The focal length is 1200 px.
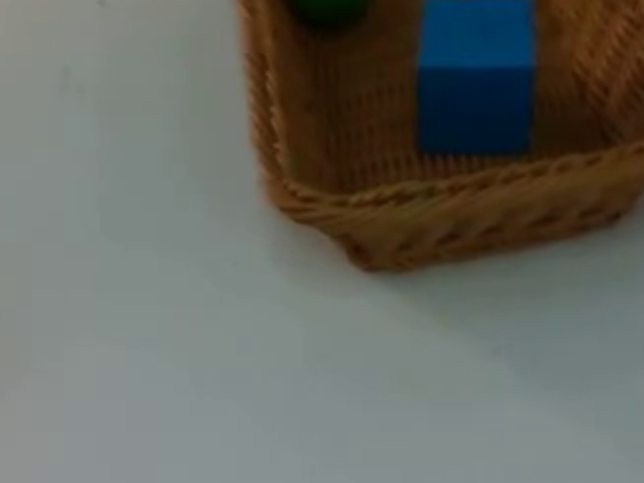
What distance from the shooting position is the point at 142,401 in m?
0.48

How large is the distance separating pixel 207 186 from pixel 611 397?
0.694ft

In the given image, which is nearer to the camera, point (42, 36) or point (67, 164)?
point (67, 164)

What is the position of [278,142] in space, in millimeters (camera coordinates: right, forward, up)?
(-17, 489, 40)

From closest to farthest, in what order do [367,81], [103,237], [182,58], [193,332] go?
1. [193,332]
2. [103,237]
3. [367,81]
4. [182,58]

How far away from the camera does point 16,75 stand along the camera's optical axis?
62.6cm

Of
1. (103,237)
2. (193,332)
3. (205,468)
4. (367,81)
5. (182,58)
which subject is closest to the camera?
(205,468)

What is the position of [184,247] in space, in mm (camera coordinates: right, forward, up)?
(-62, 540, -3)

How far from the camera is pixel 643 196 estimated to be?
54.7 cm

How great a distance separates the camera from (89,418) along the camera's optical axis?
48.0 centimetres

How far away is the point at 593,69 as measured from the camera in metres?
0.57

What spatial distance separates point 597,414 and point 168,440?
0.555ft

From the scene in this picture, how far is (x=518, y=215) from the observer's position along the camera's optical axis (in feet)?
1.63

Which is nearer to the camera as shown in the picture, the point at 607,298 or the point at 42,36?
the point at 607,298

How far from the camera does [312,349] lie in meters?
0.50

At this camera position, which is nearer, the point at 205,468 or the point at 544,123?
the point at 205,468

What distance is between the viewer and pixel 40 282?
53.0 centimetres

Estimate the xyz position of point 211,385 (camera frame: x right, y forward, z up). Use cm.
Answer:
(-4.5, 48.8, -5.9)

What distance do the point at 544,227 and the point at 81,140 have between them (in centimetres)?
23.0

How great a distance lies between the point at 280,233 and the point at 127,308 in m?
0.08

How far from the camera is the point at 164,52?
634 millimetres

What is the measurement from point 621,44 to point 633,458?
0.20 metres

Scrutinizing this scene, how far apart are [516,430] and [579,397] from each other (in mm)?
31
